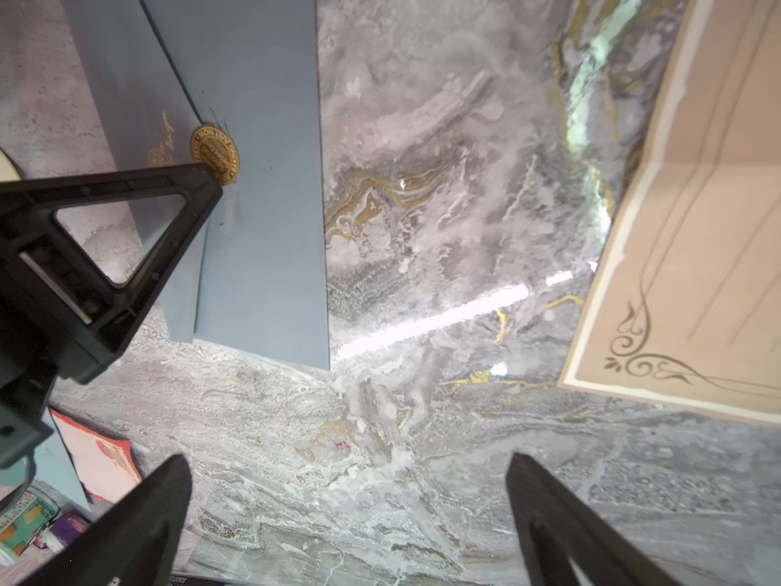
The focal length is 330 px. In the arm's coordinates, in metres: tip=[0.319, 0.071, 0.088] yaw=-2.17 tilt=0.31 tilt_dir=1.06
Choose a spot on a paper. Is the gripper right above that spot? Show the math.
Paper: pixel (694, 334)
Spot straight below the gripper: (396, 319)
Error right in the image ≈ 0.113 m
Error up in the image ≈ 0.017 m, after correcting for the viewing angle (in raw pixels, the point is below the landing spot)
Image right, in the arm's axes = (cos(yaw), sin(yaw)) = (cos(-2.17), sin(-2.17)) = (-0.564, -0.826)
Image up, in the arm's axes = (-sin(yaw), cos(yaw)) = (0.826, -0.564)
Move = error right × image right + error up × image up = 0.113 × (-0.564, -0.826) + 0.017 × (0.826, -0.564) = (-0.050, -0.103) m
Goal = tip + move = (0.319, 0.071) + (-0.050, -0.103) = (0.269, -0.032) m
Distance to move = √((-0.050)² + (-0.103)²) = 0.114 m
Lined up (within 0.02 m)? 0.114 ≥ 0.02, so no
